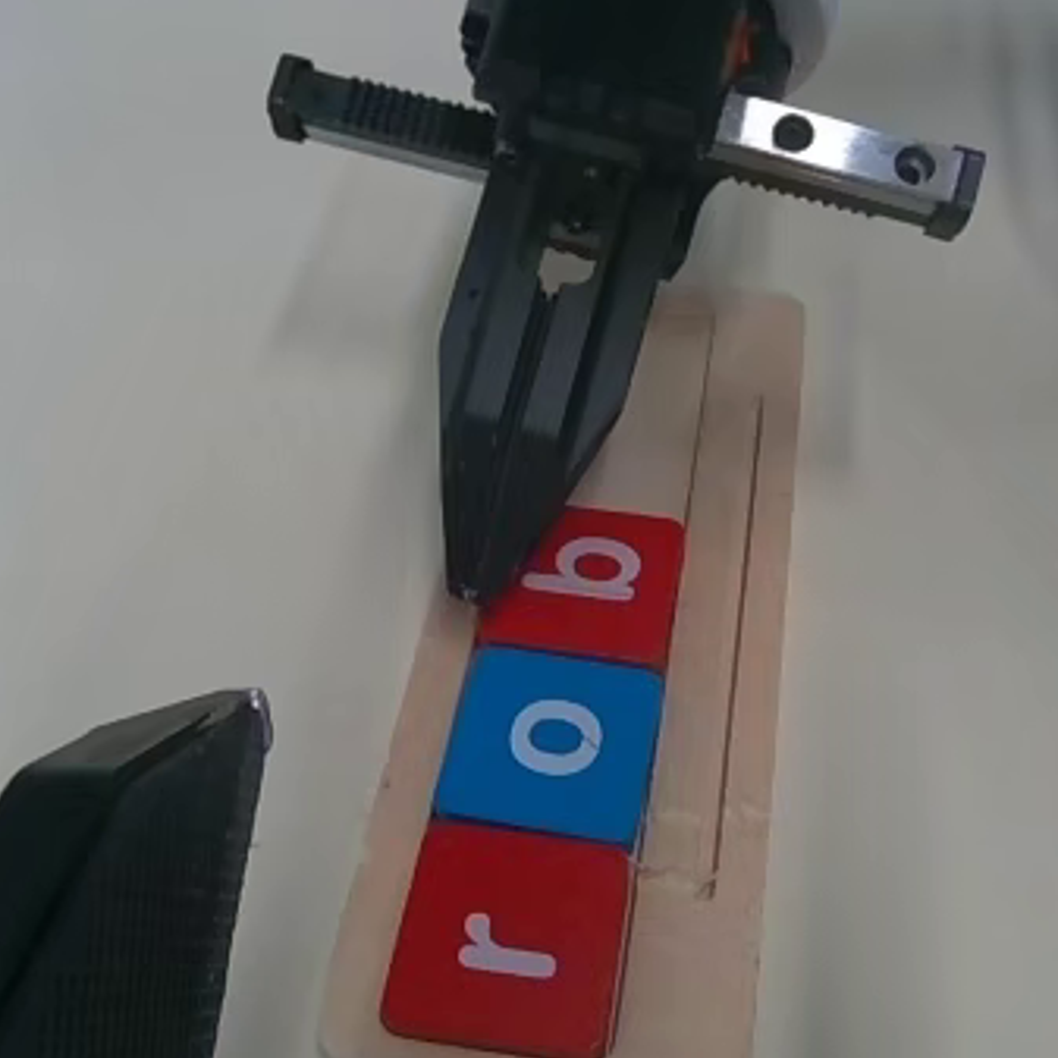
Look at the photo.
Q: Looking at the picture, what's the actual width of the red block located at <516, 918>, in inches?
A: roughly 1.3 in
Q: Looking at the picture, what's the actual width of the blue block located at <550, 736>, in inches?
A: roughly 1.3 in
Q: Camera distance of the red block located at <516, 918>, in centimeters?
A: roughly 18.5 cm
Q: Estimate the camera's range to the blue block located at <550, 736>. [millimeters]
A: roughly 201 mm
